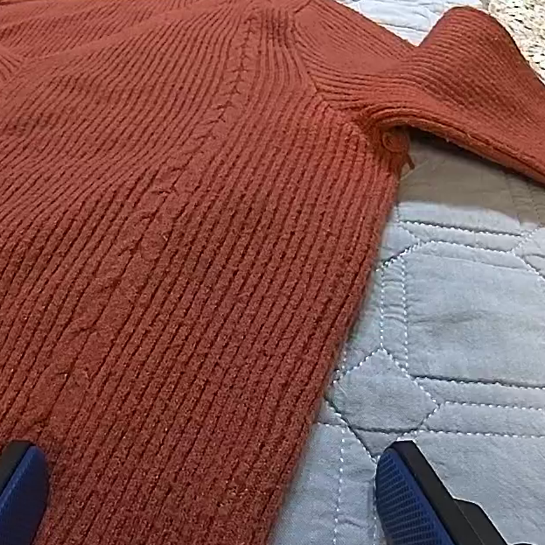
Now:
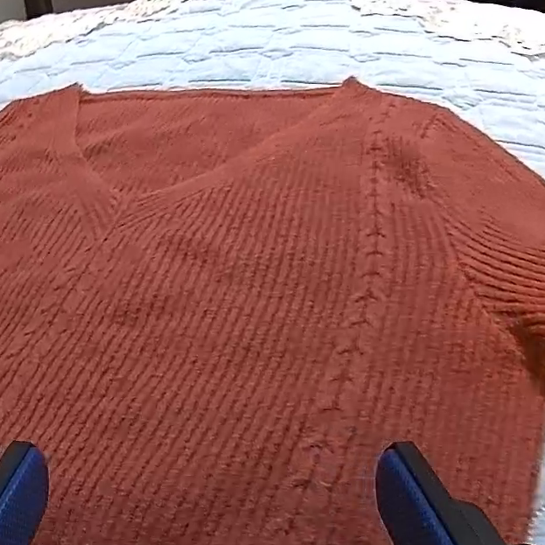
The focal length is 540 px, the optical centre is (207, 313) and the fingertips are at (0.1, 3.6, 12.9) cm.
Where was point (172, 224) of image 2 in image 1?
[64, 71]
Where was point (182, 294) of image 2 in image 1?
[65, 112]
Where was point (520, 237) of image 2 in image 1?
[373, 66]
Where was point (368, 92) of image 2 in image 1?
out of view
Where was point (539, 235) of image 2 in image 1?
[390, 64]
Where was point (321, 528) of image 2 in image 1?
[164, 249]
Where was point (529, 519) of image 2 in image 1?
[377, 265]
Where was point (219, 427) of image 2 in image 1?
[80, 183]
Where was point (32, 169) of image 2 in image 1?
out of view
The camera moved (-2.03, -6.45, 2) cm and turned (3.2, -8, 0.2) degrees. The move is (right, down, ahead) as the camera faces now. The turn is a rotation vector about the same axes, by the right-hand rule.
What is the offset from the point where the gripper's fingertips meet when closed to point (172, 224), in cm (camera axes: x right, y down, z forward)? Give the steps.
In image 1: (64, 71)
Lens distortion: too large to triangulate
Estimated depth ≈ 22.5 cm
Right of the camera = (x − centre x) × depth / focal length = (172 − 207) × 22.5 / 540 = -1.5 cm
Down from the camera = (y − centre y) × depth / focal length = (224 − 313) × 22.5 / 540 = -3.7 cm
From the fingertips = (right, down, depth) − fingertips = (-1.5, -3.7, 22.5) − (0.1, 3.6, 12.9) = (-1.6, -7.3, 9.6) cm
If I closed now, would that point be between the fingertips? no
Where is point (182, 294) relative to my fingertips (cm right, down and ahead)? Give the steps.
In image 1: (65, 112)
Lens distortion: too large to triangulate
Estimated depth ≈ 19.6 cm
Right of the camera = (x − centre x) × depth / focal length = (182 − 207) × 19.6 / 540 = -0.9 cm
Down from the camera = (y − centre y) × depth / focal length = (294 − 313) × 19.6 / 540 = -0.7 cm
From the fingertips = (right, down, depth) − fingertips = (-0.9, -0.7, 19.6) − (0.1, 3.6, 12.9) = (-1.0, -4.3, 6.7) cm
If I closed now, would that point be between the fingertips? no
